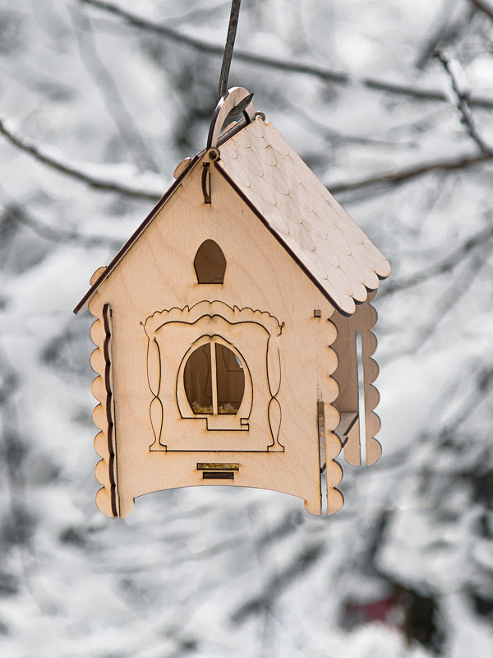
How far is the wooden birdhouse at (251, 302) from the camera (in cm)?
571.1
